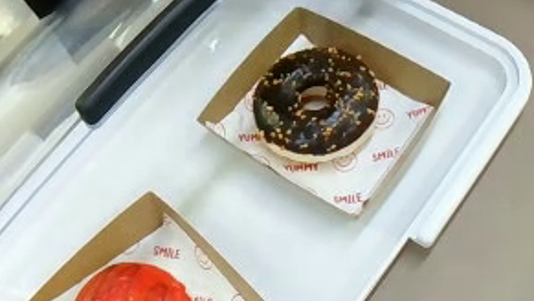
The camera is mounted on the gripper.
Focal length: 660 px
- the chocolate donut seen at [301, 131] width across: 9.0 centimetres.
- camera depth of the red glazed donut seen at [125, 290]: 42.2 centimetres.
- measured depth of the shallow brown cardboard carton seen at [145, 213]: 45.5 centimetres.
